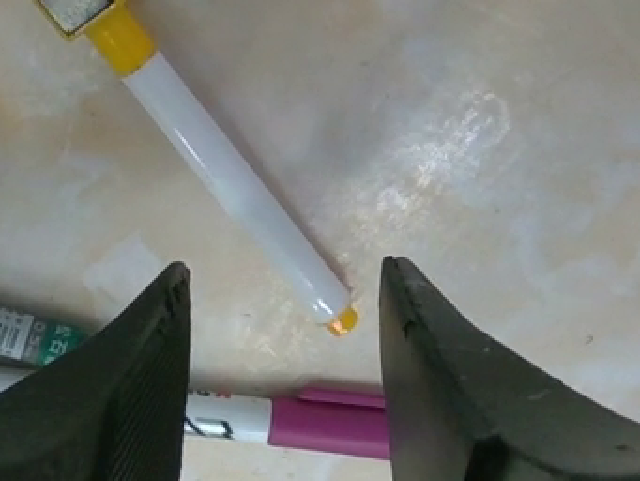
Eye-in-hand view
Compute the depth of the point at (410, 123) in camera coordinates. Depth: 16.6 centimeters.
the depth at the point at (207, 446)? That's 20.3 centimeters.
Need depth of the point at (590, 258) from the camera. 18.5 centimeters.
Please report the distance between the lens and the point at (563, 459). Close to 6.6 centimeters.
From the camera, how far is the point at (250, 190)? Close to 16.4 centimeters.
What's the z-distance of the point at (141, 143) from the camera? Somewhere near 16.3 centimeters.
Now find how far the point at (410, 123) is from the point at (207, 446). Just about 9.5 centimeters.
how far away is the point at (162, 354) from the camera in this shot Approximately 10.6 centimeters.
